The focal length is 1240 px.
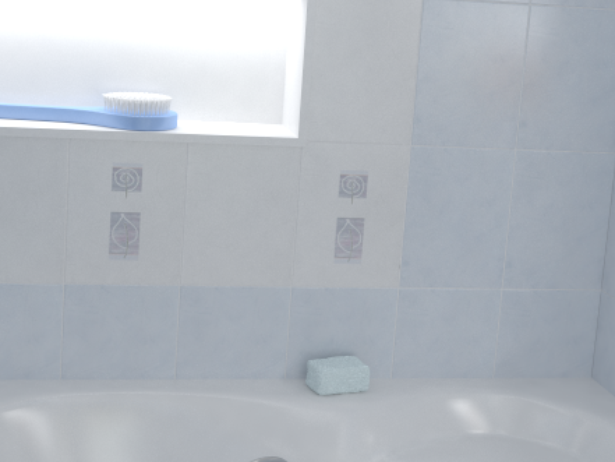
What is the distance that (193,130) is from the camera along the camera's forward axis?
2.73m

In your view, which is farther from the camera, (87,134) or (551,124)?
(551,124)

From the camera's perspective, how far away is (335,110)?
2740 millimetres

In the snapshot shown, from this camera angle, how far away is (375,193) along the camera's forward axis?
2.80 m

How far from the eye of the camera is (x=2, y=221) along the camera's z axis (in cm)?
265

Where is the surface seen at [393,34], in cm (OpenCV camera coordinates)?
(19, -44, 273)

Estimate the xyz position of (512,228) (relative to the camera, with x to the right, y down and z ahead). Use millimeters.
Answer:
(479, -7, 2891)

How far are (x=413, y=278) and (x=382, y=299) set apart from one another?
0.09 meters

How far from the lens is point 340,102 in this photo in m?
2.74

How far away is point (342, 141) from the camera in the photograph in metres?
2.76

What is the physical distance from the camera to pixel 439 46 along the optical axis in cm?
275

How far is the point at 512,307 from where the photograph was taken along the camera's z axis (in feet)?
9.63

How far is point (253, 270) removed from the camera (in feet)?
9.14

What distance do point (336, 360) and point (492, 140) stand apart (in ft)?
2.02

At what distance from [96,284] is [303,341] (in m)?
0.49

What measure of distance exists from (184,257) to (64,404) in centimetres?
40

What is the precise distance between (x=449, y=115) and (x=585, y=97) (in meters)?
0.33

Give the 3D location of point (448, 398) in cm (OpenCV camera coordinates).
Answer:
(32, 38, 286)

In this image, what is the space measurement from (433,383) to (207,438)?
55cm
